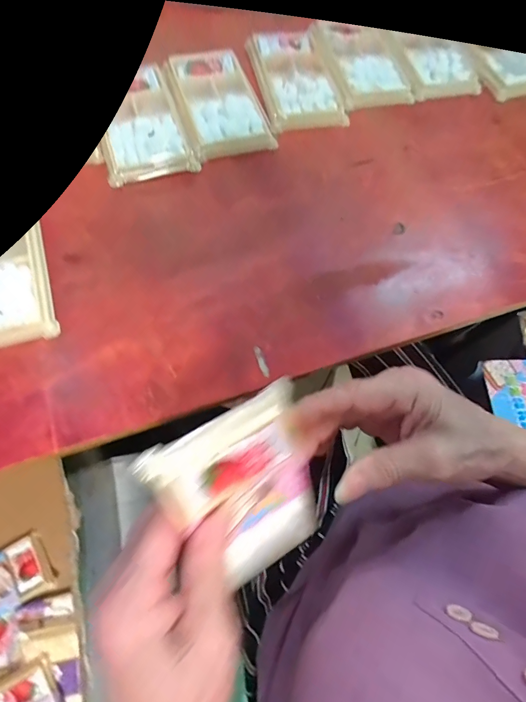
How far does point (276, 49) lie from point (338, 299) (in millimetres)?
297

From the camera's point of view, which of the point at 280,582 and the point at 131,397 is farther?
the point at 280,582

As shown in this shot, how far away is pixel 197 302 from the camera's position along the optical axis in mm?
305

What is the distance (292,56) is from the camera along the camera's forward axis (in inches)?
16.01

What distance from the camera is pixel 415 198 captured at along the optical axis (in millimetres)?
349

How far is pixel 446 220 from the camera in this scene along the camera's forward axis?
352mm

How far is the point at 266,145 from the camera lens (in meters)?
0.363

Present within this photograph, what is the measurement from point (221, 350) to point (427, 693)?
217 mm

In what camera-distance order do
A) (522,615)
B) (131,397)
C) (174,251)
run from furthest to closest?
(174,251) > (131,397) > (522,615)

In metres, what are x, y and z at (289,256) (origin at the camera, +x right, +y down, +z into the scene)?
(0.022, -0.079, 0.322)

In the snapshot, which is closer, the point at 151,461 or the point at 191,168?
the point at 151,461

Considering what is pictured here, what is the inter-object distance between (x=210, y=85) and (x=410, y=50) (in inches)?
8.95

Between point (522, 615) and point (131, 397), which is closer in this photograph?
point (522, 615)

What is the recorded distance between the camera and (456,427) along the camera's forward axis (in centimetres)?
21.4

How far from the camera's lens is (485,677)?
0.172m

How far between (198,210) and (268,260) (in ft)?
0.270

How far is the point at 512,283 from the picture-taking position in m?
0.335

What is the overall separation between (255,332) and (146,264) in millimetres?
108

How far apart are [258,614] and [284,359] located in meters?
0.250

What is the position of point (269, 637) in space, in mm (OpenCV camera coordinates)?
(5, 243, 327)

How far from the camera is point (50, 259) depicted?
0.977 feet

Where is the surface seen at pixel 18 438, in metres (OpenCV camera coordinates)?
(-0.158, 0.056, 0.248)

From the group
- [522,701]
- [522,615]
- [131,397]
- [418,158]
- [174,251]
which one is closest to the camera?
[522,701]
